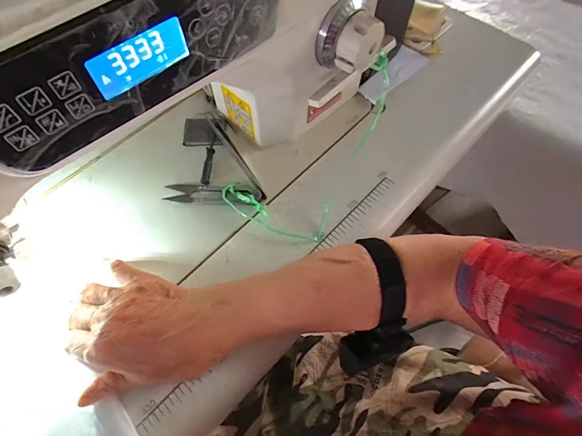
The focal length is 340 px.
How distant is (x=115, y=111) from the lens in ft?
0.658

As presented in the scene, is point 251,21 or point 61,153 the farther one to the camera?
point 251,21

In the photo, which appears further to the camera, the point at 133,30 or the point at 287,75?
the point at 287,75

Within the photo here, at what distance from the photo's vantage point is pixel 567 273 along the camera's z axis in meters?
0.220

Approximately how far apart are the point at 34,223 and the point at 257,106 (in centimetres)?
24.4

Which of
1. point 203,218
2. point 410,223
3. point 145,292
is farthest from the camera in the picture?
point 410,223

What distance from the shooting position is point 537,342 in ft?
0.732

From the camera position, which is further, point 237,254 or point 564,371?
point 237,254

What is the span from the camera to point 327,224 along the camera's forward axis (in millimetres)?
339

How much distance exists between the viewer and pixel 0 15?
14.5cm

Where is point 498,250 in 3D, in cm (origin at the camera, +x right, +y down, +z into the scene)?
(16.0, 2.5, 26.4)

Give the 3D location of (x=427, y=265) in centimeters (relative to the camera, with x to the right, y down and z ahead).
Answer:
(11.2, 3.9, 28.2)

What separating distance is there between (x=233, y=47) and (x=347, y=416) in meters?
0.429

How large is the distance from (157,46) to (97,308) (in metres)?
0.197

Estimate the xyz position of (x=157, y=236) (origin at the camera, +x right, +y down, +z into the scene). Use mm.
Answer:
(-131, 18, 336)

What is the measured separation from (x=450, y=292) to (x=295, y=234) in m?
0.143

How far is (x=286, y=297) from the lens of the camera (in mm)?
266

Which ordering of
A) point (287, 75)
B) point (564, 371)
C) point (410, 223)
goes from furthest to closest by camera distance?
point (410, 223), point (287, 75), point (564, 371)

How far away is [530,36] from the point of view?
61.2cm

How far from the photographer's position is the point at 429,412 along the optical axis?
37.3 cm

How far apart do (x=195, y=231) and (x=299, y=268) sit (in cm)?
11.9

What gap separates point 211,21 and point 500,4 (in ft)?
2.353

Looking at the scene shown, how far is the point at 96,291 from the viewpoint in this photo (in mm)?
274
